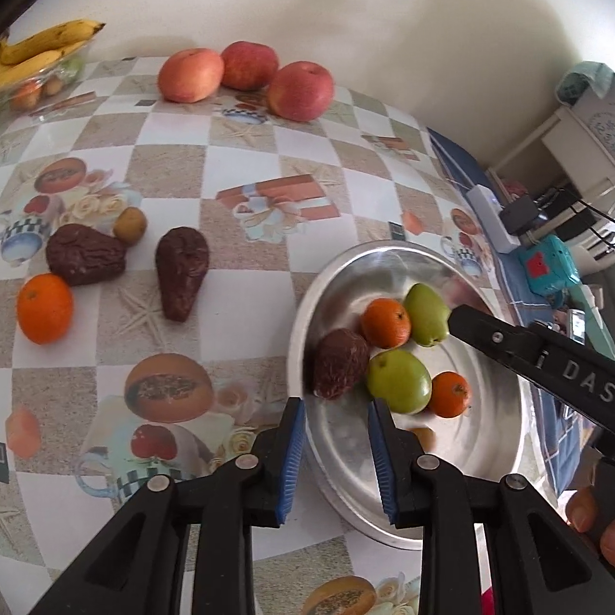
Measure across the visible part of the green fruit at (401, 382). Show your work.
Real span ≈ 4.7 cm
Edge pixels: (371, 358), (427, 403)
Span in the image = √((427 − 371)² + (403 − 358)²) = 72 px
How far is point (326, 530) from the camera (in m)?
0.153
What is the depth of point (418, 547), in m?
0.141
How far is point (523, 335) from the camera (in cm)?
10.5
